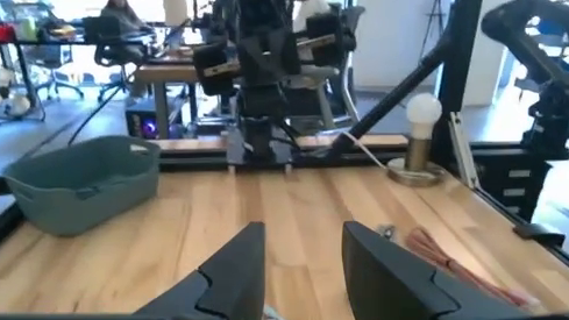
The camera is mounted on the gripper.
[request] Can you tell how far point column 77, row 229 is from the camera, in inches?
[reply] about 19.8 in
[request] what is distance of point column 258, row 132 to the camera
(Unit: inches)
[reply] about 27.9 in
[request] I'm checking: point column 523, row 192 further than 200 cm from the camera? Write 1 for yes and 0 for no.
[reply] 0
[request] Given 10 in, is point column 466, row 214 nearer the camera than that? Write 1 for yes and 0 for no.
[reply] 0
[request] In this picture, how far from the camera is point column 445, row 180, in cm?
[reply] about 70.6 cm
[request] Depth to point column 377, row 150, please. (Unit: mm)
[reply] about 794 mm
